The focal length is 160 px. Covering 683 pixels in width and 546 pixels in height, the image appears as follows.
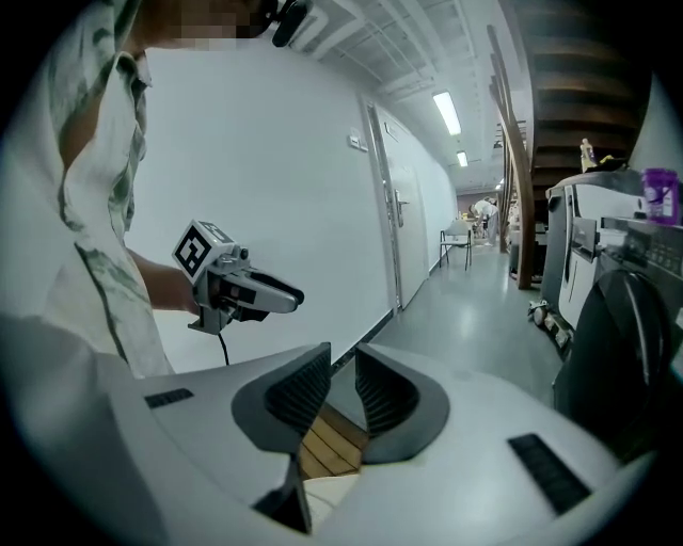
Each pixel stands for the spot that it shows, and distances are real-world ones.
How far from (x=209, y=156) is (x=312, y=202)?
545mm

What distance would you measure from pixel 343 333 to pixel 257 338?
0.572m

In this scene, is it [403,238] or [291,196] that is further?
[403,238]

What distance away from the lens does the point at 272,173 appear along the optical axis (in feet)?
2.219

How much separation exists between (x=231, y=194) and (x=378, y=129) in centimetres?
139.3

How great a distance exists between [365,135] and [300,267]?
1.243 m

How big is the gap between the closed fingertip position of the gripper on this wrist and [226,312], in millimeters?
181

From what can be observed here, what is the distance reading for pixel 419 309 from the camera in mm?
1561

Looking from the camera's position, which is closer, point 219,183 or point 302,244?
point 219,183

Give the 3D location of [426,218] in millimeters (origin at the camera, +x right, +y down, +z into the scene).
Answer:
(1196, -703, 2113)

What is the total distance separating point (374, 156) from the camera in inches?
47.30

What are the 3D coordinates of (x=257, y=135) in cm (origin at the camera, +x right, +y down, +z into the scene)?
(-41.5, -63.6, 59.5)

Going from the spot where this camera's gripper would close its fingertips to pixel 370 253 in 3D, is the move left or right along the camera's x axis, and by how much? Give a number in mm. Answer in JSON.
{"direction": "right", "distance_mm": 220}

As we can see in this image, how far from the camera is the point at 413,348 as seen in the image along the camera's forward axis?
1.089 metres

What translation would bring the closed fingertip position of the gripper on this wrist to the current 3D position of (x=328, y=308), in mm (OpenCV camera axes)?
(-85, 203, 851)

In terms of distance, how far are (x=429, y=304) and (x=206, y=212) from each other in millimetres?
1949

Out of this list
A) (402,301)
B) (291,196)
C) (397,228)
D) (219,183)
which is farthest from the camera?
(402,301)

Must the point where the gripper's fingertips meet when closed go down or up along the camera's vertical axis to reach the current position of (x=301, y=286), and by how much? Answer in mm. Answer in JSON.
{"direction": "down", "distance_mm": 50}

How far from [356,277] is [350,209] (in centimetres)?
47.6

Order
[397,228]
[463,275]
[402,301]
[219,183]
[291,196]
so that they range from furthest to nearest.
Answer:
[463,275] > [402,301] > [397,228] > [291,196] > [219,183]

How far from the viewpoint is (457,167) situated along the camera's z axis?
3.524 meters

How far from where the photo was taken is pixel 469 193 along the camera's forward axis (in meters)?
3.634

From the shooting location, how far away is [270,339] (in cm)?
70.8

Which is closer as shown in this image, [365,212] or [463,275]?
[365,212]

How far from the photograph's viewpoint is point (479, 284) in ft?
5.689

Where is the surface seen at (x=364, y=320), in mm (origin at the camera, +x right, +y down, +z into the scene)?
(166, 422, 1217)

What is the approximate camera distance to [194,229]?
0.164 metres
